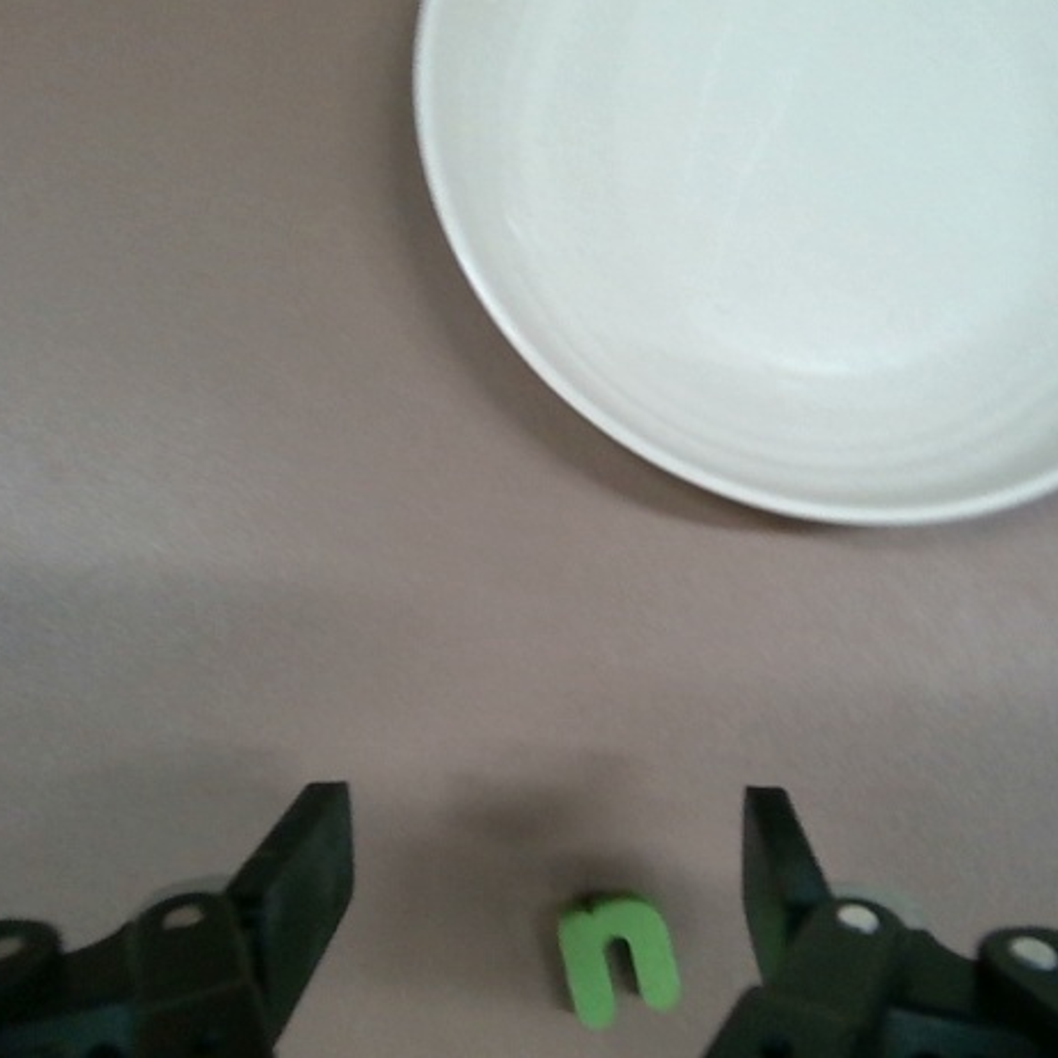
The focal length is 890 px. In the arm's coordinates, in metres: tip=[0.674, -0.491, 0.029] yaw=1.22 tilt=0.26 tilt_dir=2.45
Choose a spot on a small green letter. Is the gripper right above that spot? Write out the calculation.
Small green letter: at (626, 919)
Going straight down, the gripper lands at: (541, 821)
Error right in the image ≈ 0.018 m
Error up in the image ≈ -0.019 m
Image right, in the arm's axes = (cos(yaw), sin(yaw)) = (cos(1.22), sin(1.22)) = (0.344, 0.939)
Image up, in the arm's axes = (-sin(yaw), cos(yaw)) = (-0.939, 0.344)
Move = error right * image right + error up * image up = 0.018 * (0.344, 0.939) + (-0.019) * (-0.939, 0.344) = (0.024, 0.010) m
Target = tip + move = (0.674, -0.491) + (0.024, 0.010) = (0.698, -0.481) m
Distance to move = sqrt(0.024^2 + 0.010^2) = 0.026 m
Lined up (within 0.02 m)? 0.026 >= 0.02, so no
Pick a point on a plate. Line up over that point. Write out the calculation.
Plate: at (875, 243)
Going straight down, the gripper lands at: (541, 821)
Error right in the image ≈ 0.084 m
Error up in the image ≈ 0.136 m
Image right, in the arm's axes = (cos(yaw), sin(yaw)) = (cos(1.22), sin(1.22)) = (0.344, 0.939)
Image up, in the arm's axes = (-sin(yaw), cos(yaw)) = (-0.939, 0.344)
Move = error right * image right + error up * image up = 0.084 * (0.344, 0.939) + 0.136 * (-0.939, 0.344) = (-0.099, 0.126) m
Target = tip + move = (0.674, -0.491) + (-0.099, 0.126) = (0.575, -0.365) m
Distance to move = sqrt((-0.099)^2 + 0.126^2) = 0.160 m
Lined up before the move (within 0.02 m)? 0.160 >= 0.02, so no
